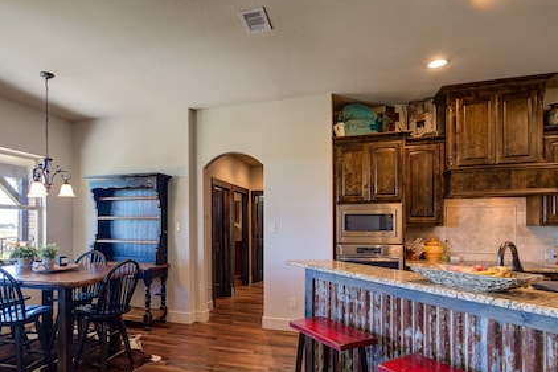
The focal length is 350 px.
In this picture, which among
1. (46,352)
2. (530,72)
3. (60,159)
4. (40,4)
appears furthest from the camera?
(60,159)

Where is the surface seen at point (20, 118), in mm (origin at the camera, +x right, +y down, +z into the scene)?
(-3302, -856, 4111)

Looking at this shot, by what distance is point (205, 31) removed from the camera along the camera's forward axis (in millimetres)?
2784

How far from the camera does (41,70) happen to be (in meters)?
3.27

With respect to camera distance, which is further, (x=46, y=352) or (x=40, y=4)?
(x=46, y=352)

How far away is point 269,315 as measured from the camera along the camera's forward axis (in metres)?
4.25

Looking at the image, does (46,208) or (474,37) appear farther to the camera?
(46,208)

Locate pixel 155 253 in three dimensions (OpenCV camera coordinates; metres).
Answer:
(-1.67, 0.91, 4.39)

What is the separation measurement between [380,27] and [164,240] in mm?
3378

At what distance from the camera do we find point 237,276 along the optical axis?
7.52 meters

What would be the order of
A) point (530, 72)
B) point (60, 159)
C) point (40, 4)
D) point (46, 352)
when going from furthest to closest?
point (60, 159), point (530, 72), point (46, 352), point (40, 4)

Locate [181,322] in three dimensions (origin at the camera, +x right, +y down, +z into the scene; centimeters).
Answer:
(-131, 183, 434)

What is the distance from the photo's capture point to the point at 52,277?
275cm

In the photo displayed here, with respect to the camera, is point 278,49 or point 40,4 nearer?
point 40,4

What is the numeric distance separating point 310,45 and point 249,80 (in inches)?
34.8

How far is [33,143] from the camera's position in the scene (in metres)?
4.28

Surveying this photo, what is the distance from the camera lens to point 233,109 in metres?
4.64

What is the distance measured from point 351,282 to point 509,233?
3092 millimetres

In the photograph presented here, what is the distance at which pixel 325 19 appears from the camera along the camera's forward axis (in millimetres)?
2752

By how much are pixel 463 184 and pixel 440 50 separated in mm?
1569

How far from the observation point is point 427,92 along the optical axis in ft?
14.5

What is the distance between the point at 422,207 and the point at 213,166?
2.96m

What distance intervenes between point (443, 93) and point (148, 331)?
14.4 ft
